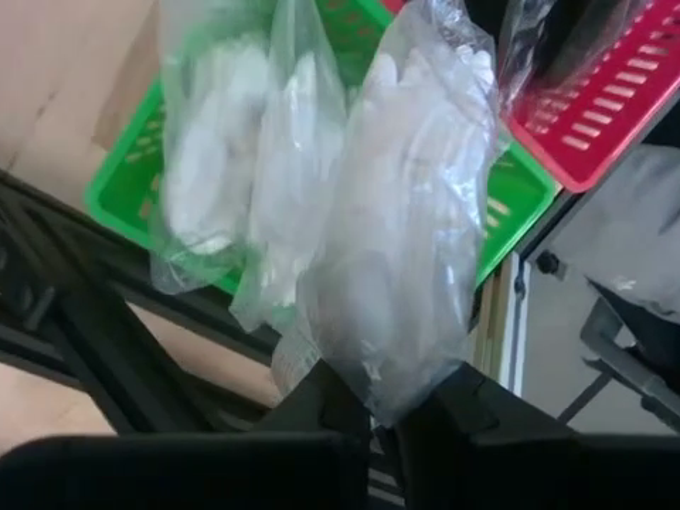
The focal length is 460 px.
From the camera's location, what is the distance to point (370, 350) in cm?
7.7

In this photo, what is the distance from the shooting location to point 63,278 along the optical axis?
0.162 meters

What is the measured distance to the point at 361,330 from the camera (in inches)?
3.05

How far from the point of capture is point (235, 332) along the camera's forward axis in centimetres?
24.6

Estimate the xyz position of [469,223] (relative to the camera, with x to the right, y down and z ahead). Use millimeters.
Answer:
(23, -6, 80)

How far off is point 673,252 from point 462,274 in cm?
66.1

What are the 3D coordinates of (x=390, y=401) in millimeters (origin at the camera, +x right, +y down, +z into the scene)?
(8, 24, 76)

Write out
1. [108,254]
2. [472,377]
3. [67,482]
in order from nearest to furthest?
1. [67,482]
2. [472,377]
3. [108,254]

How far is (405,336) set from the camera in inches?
3.00

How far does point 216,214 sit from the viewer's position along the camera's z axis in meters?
0.142

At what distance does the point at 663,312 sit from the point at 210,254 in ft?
2.436

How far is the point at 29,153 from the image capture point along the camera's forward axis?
0.194m

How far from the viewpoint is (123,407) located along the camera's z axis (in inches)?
5.86

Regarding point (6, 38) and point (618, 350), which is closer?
point (6, 38)

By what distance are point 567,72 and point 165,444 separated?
9.00 inches

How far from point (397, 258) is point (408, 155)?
0.019m

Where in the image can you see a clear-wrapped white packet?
(404, 241)
